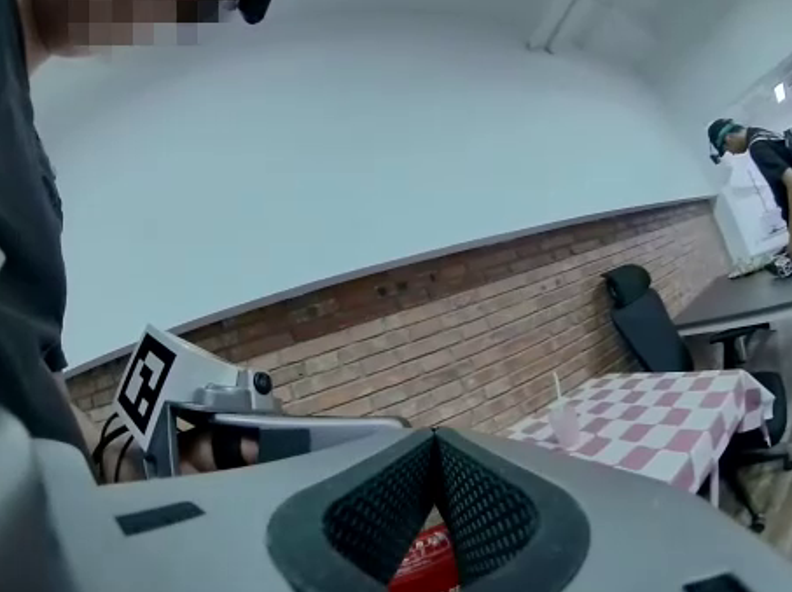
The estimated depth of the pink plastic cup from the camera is 64cm.
